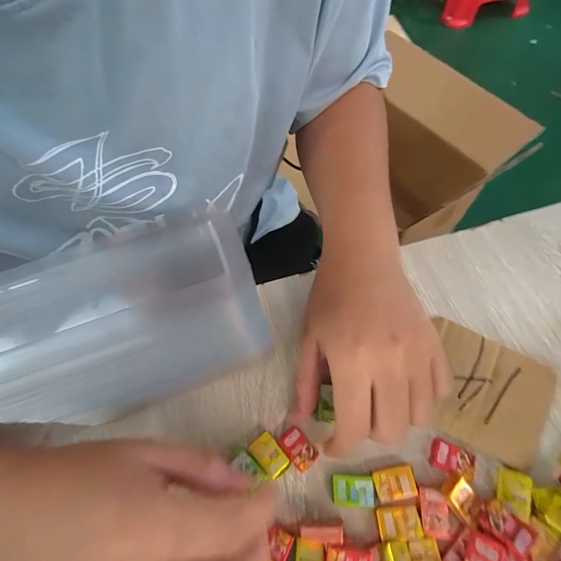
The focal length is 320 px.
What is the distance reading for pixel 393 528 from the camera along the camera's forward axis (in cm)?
19.5

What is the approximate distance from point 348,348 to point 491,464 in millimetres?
134

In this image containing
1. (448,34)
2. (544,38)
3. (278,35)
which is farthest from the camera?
(448,34)

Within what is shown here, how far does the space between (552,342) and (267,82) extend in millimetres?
304

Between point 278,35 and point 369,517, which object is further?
point 278,35

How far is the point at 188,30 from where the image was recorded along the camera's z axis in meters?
0.186

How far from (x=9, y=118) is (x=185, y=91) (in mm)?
101

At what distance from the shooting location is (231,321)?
0.265m

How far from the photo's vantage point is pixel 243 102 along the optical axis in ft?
0.761

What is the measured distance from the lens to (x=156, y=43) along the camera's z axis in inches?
7.24

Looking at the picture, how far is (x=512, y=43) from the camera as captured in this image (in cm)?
160.0

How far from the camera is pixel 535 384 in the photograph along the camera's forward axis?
230 millimetres

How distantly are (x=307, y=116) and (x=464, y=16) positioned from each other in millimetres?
1807

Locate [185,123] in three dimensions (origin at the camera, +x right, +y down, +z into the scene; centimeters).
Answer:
(-6.7, -11.1, 22.5)

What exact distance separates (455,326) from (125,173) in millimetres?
279

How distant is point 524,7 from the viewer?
1.478m

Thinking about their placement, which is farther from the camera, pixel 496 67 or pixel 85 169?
pixel 496 67

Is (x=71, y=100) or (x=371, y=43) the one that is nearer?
(x=71, y=100)

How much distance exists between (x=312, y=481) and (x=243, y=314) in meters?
0.131

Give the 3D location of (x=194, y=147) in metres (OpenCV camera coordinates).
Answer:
(-0.066, -0.101, 0.243)

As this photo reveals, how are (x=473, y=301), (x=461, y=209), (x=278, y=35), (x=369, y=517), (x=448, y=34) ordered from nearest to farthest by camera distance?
(x=369, y=517)
(x=278, y=35)
(x=473, y=301)
(x=461, y=209)
(x=448, y=34)

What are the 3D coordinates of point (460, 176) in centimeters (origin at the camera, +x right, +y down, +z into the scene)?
(43.6, -25.1, 76.9)

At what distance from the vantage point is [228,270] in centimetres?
28.0
